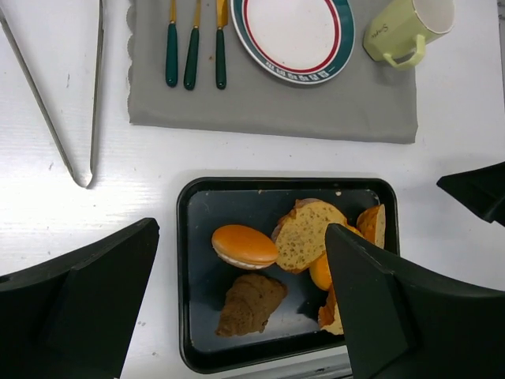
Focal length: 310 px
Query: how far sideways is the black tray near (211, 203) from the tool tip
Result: Left: 2.0 inches
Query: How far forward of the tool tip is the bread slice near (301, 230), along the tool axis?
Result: About 5.6 inches
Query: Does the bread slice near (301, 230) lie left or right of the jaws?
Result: Right
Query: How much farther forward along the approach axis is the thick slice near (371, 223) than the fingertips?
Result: About 6.8 inches
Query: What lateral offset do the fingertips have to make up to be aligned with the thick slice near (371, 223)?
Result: Right: 7.0 inches
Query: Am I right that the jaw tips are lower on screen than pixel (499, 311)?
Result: No
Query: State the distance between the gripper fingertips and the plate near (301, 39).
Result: About 15.9 inches
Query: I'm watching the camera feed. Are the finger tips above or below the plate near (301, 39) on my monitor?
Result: Below
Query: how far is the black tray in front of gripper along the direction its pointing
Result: About 6.5 inches
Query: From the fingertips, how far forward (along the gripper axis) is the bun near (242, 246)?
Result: About 4.1 inches
